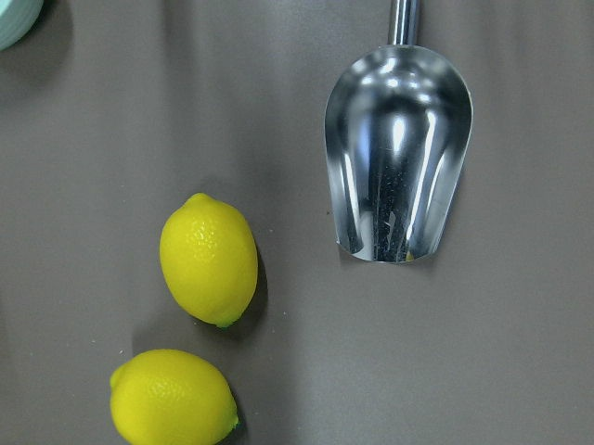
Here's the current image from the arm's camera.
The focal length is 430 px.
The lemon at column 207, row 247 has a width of 70 mm.
